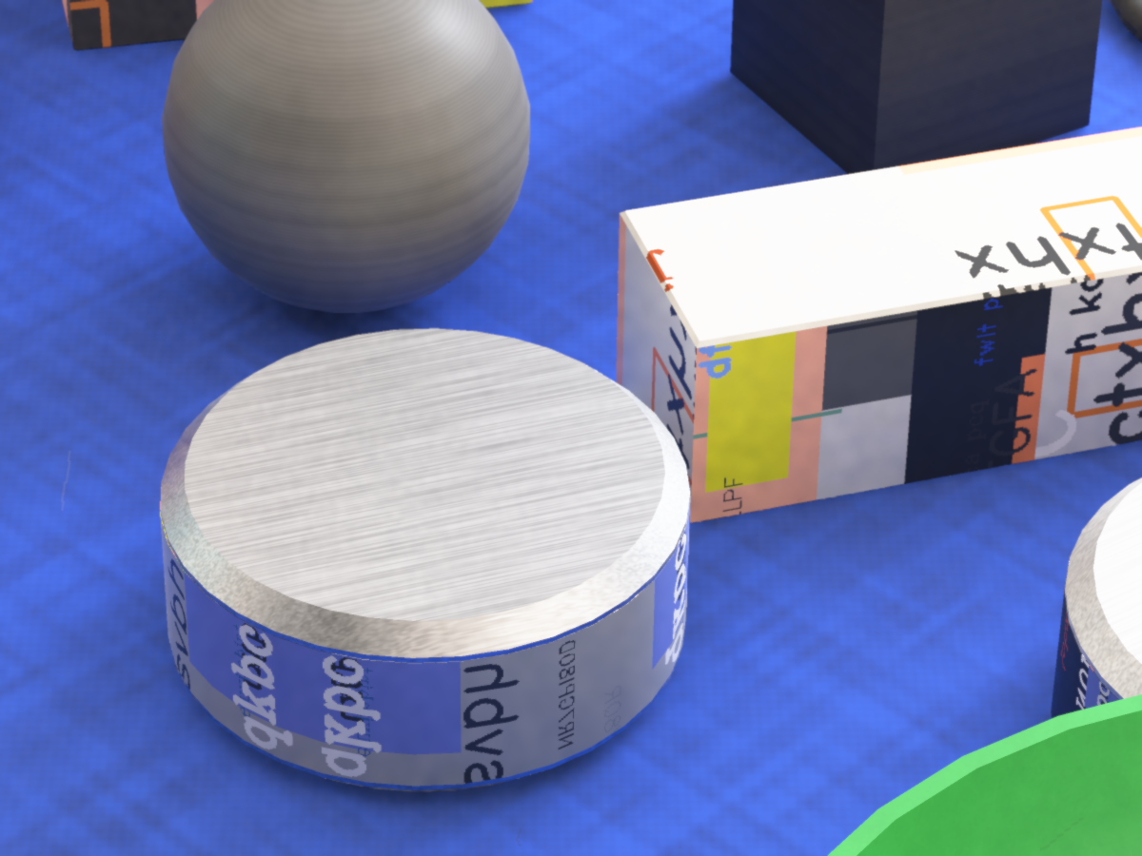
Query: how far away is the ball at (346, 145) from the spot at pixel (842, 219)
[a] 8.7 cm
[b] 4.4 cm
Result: [a]
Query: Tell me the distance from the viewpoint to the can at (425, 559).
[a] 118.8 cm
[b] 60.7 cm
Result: [b]
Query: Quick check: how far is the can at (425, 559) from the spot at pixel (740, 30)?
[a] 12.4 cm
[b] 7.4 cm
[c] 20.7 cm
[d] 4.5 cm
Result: [c]
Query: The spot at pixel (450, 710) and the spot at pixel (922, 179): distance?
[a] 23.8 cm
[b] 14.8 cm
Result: [b]
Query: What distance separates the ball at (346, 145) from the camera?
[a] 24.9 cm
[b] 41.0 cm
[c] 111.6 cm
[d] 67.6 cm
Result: [d]
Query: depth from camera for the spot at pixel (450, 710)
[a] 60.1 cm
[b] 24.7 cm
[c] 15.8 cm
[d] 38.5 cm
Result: [a]
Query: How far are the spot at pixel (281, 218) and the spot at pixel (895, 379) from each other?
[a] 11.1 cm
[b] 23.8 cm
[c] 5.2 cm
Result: [a]
